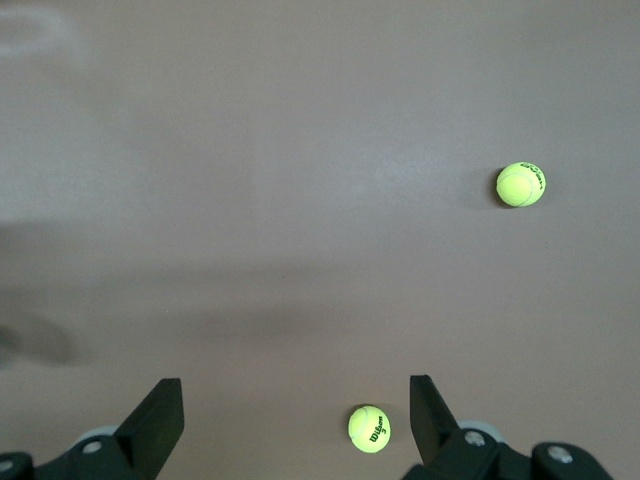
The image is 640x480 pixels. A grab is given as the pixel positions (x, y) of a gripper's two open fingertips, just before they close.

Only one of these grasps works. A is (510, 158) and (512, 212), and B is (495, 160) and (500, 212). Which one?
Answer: A

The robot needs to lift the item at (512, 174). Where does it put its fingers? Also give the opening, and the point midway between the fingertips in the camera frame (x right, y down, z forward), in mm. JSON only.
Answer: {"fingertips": [[515, 157], [519, 212]], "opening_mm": 85, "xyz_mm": [300, -87, 591]}

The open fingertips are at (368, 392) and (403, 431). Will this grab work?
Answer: No

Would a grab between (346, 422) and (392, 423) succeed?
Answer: Yes

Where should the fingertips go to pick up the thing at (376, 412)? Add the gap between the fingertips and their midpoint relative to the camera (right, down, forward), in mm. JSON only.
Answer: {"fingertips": [[343, 429], [395, 422]], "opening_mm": 85, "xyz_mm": [76, 301, 627]}

